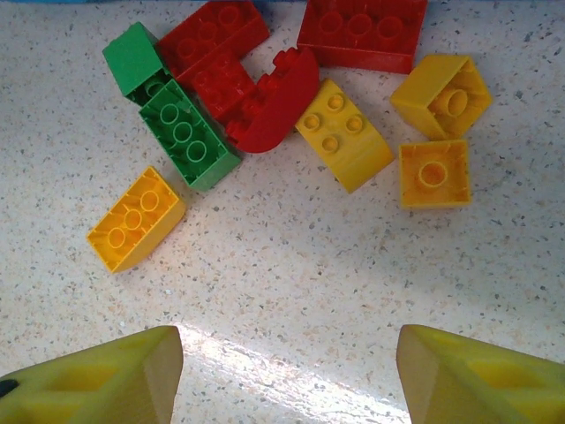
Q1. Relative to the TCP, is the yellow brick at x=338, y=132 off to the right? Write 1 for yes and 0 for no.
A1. 1

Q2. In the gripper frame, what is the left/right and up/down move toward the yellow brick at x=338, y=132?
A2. right by 27mm, up by 31mm

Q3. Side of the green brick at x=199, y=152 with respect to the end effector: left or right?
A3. left

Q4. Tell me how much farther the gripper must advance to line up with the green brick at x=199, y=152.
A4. 137mm

